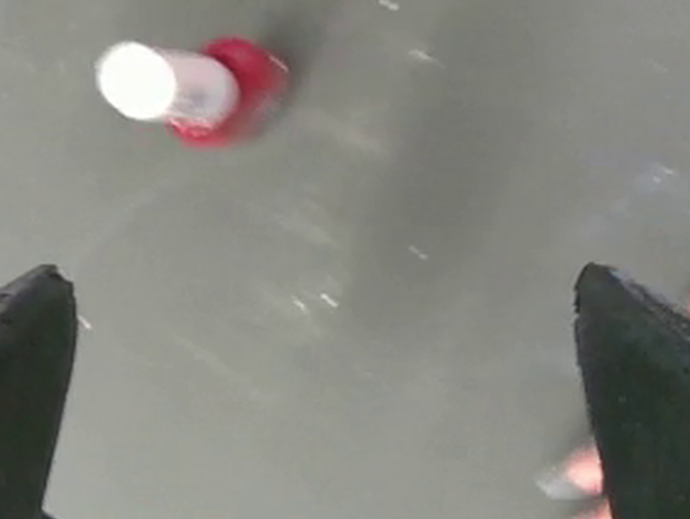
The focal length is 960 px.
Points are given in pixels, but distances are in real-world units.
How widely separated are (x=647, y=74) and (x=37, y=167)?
186 mm

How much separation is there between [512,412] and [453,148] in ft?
0.257

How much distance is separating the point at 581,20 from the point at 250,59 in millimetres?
94

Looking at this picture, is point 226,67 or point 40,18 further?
point 40,18

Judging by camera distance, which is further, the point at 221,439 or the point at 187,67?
the point at 221,439

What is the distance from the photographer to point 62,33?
0.292 m

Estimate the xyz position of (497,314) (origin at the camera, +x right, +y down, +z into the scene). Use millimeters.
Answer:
(44, 15, 281)

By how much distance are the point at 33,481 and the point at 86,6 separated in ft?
0.635

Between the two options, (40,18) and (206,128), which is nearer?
(206,128)

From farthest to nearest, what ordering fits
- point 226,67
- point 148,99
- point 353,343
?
point 353,343, point 226,67, point 148,99

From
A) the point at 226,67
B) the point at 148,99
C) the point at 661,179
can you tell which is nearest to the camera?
the point at 148,99

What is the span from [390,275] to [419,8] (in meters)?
0.078

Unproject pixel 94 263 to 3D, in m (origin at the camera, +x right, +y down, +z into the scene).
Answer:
(-0.078, 0.001, 0.300)

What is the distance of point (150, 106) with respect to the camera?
0.665 ft

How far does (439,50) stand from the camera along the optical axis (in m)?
0.273

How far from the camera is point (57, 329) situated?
141mm

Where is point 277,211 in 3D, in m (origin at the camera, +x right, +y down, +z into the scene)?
(-0.020, -0.015, 0.288)

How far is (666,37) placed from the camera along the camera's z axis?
26.2 cm

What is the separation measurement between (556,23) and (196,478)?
0.174 m

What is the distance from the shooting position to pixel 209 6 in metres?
0.283

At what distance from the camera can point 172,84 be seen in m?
0.202

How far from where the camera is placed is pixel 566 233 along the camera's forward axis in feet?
0.899

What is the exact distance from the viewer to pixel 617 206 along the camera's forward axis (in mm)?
271
